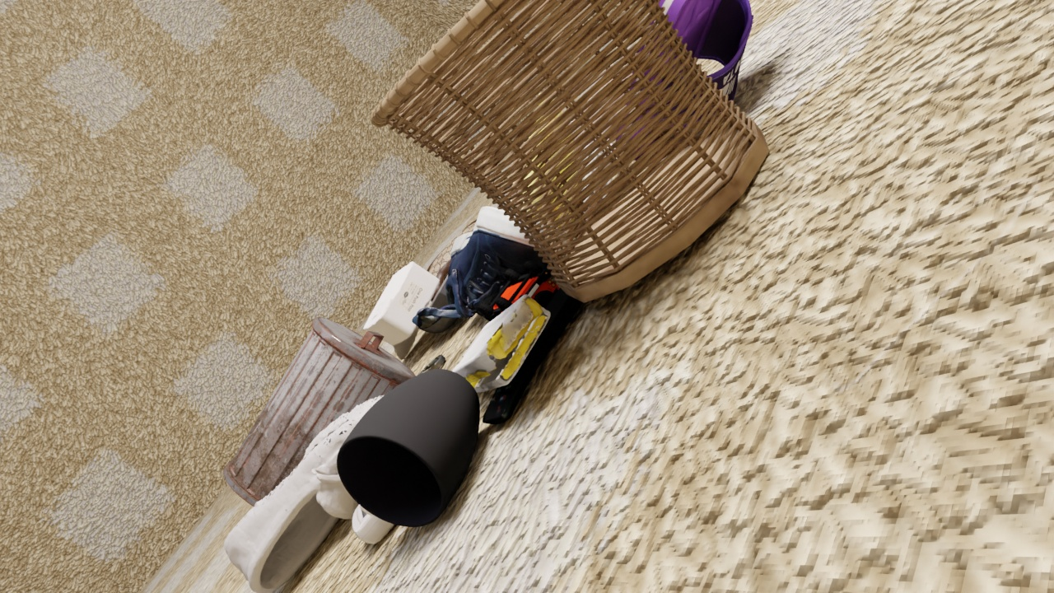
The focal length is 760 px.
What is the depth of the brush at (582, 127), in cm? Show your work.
Opposite edges: (571, 55), (571, 213)
Real size across the line of sight ≈ 19.9 cm
Size in pixels = 213 - 55 = 158 px
Distance from the camera = focal length × real size / size in pixels = 760 × 19.9 / 158 = 95.7 cm
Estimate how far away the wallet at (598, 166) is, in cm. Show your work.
Opposite edges: (611, 143), (595, 217)
Real size across the line of sight ≈ 8.2 cm
Size in pixels = √((611 - 595)² + (217 - 143)²) = 76 px
Distance from the camera = focal length × real size / size in pixels = 760 × 8.2 / 76 = 82.0 cm
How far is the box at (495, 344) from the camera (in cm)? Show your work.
Opposite edges: (536, 301), (473, 387)
Real size across the line of sight ≈ 8.6 cm
Size in pixels = √((536 - 473)² + (387 - 301)²) = 107 px
Distance from the camera = focal length × real size / size in pixels = 760 × 8.6 / 107 = 61.1 cm
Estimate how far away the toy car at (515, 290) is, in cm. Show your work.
Opposite edges: (477, 312), (554, 281)
Real size across the line of sight ≈ 7.5 cm
Size in pixels = √((554 - 477)² + (312 - 281)²) = 83 px
Distance from the camera = focal length × real size / size in pixels = 760 × 7.5 / 83 = 68.7 cm
